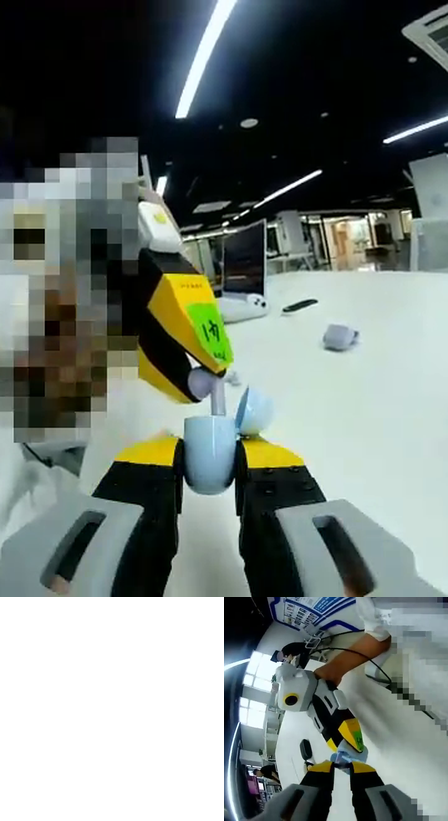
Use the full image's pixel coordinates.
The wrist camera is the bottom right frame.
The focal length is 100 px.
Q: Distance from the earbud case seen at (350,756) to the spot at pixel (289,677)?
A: 15.4 centimeters
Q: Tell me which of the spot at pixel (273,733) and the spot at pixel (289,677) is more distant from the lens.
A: the spot at pixel (273,733)
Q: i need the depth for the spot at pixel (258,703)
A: 368.3 centimeters
